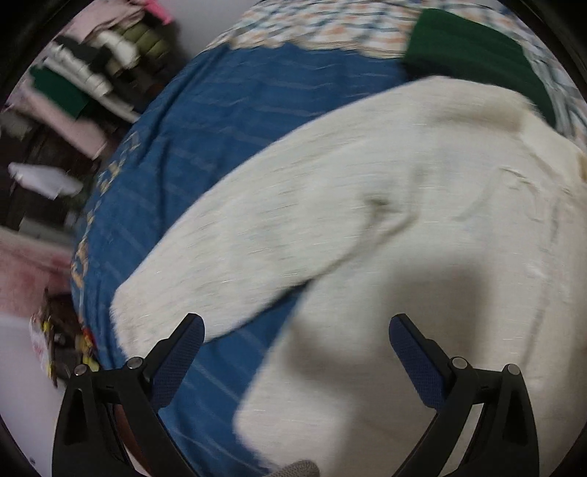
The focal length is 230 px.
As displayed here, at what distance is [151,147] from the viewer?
37.2cm

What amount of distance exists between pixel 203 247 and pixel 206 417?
8.13 inches

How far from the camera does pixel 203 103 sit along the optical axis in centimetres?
36.7

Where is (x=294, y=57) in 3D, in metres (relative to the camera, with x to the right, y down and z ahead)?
(-0.005, -0.378, 0.327)

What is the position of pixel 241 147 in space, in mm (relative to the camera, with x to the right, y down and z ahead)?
(-79, -146, 296)

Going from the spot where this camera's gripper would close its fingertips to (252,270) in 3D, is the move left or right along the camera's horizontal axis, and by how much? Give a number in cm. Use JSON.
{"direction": "left", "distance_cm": 4.5}

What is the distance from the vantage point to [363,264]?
211 mm

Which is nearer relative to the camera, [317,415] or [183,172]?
[317,415]

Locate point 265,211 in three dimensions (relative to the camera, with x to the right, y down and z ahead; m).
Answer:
(-0.032, -0.039, 0.234)

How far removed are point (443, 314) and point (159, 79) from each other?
2.01m

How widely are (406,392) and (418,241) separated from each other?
0.15 m

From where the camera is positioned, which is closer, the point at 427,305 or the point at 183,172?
the point at 427,305

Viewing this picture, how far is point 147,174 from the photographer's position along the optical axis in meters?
0.35

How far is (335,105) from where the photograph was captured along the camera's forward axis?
268 millimetres

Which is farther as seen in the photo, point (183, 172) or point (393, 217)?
point (183, 172)

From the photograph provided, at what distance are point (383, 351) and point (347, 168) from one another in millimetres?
178

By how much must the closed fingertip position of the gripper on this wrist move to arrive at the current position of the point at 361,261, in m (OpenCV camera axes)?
(0.063, -0.023, 0.082)

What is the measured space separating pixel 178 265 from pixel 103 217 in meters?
0.31

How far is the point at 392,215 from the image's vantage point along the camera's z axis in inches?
8.18

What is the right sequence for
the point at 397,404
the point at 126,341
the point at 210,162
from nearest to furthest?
the point at 397,404, the point at 126,341, the point at 210,162

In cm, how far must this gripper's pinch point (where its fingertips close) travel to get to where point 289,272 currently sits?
9.5

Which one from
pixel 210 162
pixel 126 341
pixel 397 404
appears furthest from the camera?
pixel 210 162

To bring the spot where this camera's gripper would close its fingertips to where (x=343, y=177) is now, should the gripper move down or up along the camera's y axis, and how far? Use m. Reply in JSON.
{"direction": "up", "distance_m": 0.105}

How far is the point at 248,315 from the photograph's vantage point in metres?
0.22

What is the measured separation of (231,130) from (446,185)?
12.35 inches

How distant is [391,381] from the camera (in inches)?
6.63

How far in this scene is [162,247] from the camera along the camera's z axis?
0.870 ft
